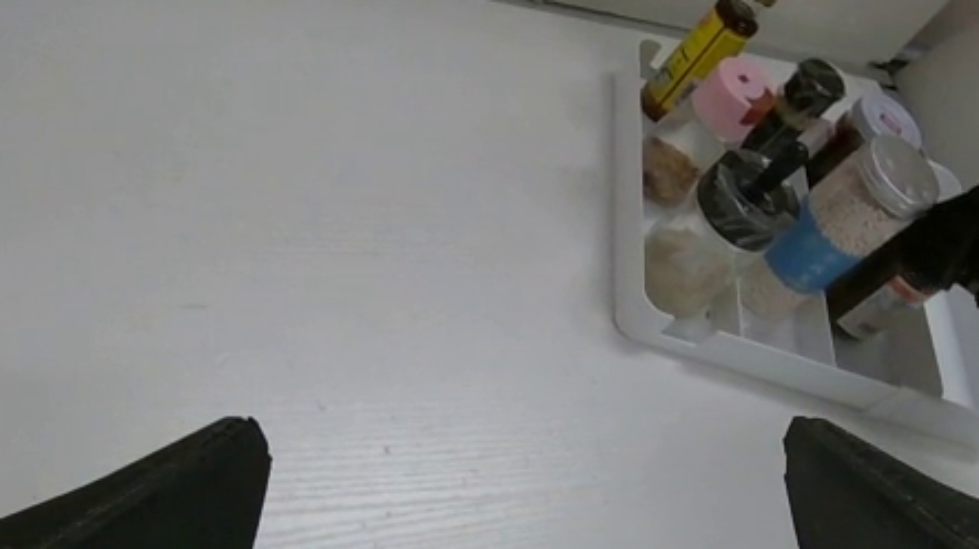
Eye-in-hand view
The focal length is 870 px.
The true length of the jar at (884, 184), not its pixel size, is 5.9 in.
Width-wise, the jar at (884, 184) comes in at 2.0 in.
In the real scene, the jar at (884, 184) and the tray at (938, 377) are separated by 8.4 in, point to point.
